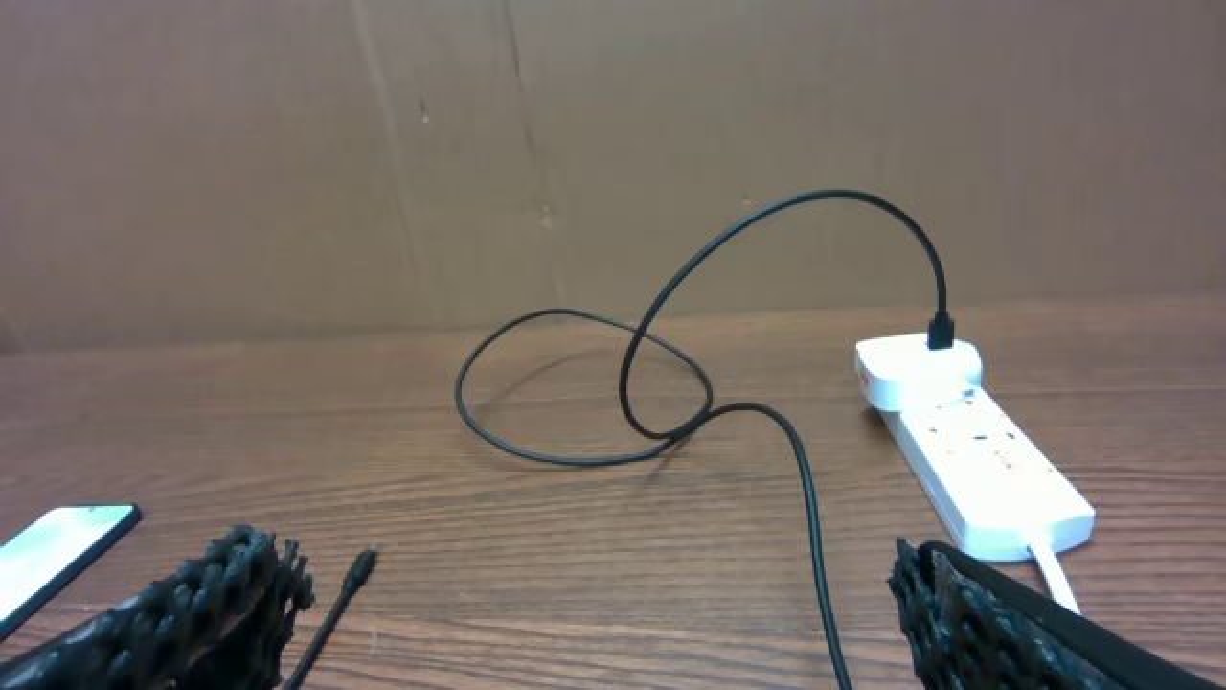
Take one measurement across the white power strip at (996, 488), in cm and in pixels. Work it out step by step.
True size ≈ 18.0 cm
Endpoints: (887, 338), (1070, 588)
Size in pixels = √((1070 − 887)² + (588 − 338)²) = 310 px
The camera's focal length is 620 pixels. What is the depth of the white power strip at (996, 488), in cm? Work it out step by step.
Distance from the camera = focal length × true size ÷ size in pixels = 620 × 18.0 ÷ 310 = 36.0 cm
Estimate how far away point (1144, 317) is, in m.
0.513
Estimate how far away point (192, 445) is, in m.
0.518
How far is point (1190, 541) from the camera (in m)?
0.305
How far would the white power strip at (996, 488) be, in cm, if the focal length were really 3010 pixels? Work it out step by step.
Distance from the camera = focal length × true size ÷ size in pixels = 3010 × 18.0 ÷ 310 = 174.8 cm
